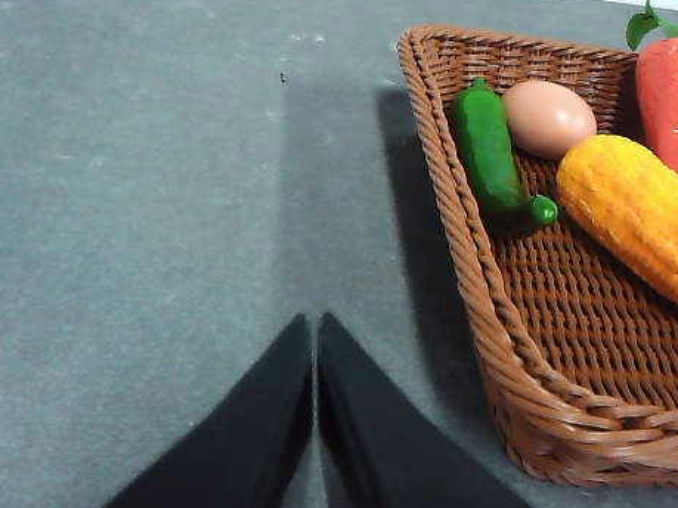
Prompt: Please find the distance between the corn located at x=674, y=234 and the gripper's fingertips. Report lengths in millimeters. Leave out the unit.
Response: 229

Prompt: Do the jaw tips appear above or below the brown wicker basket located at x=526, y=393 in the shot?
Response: above

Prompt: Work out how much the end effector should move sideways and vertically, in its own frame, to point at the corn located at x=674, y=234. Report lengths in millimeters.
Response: right: 155, down: 57

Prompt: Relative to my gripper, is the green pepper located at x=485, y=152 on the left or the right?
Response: right

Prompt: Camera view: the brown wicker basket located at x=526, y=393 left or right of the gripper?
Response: right

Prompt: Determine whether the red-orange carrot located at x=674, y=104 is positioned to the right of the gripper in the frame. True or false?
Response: true

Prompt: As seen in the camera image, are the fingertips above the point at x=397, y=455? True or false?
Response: true

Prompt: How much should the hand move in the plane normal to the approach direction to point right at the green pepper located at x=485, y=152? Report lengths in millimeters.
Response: right: 89, down: 45

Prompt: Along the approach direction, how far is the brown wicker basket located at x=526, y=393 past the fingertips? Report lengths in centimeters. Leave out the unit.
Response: 5.2

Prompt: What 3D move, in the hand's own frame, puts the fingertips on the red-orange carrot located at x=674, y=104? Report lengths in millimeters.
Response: right: 200, down: 27, forward: 263

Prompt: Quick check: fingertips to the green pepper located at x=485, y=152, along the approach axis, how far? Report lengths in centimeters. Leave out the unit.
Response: 23.3

